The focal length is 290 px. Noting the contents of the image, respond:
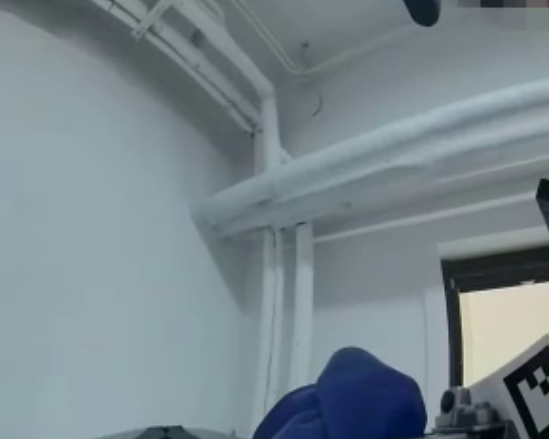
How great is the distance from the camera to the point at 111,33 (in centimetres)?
147.0

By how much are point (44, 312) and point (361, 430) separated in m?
1.058

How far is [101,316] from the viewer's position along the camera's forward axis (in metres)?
0.951

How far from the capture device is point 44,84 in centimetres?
100.3

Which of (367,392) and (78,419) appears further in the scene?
(78,419)

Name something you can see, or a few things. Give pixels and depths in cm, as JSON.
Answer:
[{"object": "cloth", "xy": [350, 403], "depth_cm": 18.2}]

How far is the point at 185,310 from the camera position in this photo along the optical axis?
4.483 ft

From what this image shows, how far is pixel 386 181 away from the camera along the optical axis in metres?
1.334

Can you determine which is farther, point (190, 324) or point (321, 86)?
point (321, 86)

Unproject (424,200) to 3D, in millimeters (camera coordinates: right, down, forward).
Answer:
(795, -119, 1594)

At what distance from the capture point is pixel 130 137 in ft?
4.467

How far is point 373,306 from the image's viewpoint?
1.459 meters

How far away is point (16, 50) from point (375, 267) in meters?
2.024

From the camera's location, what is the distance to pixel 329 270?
1642mm

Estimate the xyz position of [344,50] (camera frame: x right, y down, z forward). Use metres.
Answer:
(0.564, -1.226, 2.145)

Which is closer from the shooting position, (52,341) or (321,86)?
(52,341)

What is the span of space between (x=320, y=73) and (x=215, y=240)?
1.426 metres

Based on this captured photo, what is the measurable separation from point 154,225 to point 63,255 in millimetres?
513
